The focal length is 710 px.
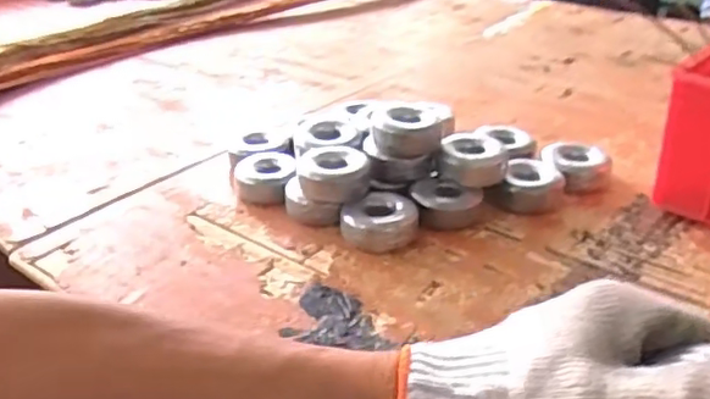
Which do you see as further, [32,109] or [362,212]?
[32,109]

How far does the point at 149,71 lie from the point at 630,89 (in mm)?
763

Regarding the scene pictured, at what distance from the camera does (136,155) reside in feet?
2.887

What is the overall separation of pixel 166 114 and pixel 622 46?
0.750 metres

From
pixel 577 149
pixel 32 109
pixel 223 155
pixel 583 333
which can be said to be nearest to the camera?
pixel 583 333

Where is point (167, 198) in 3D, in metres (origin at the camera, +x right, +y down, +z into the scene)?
(-0.210, -0.001, 0.778)

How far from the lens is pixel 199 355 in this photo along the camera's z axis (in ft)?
0.992

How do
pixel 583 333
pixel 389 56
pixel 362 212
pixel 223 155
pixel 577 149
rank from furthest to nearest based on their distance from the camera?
pixel 389 56
pixel 223 155
pixel 577 149
pixel 362 212
pixel 583 333

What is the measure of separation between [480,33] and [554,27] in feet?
0.421

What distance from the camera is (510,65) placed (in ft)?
3.654

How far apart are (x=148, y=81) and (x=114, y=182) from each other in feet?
1.215

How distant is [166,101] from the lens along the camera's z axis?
1.059 metres

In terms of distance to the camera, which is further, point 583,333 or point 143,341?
point 143,341

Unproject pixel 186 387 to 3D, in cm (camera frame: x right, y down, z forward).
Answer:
(-7.1, 7.9, 29.5)

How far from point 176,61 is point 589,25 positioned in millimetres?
742

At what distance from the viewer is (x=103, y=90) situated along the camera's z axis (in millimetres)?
1122

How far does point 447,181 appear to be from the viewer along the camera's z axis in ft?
2.413

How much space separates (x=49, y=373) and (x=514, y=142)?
62.6cm

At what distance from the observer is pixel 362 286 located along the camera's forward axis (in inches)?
25.25

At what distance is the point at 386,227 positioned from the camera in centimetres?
66.8

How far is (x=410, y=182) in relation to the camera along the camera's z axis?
734 millimetres

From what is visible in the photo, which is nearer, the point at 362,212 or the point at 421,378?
the point at 421,378

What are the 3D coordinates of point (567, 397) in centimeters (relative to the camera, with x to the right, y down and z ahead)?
(7.5, 7.0, 25.7)
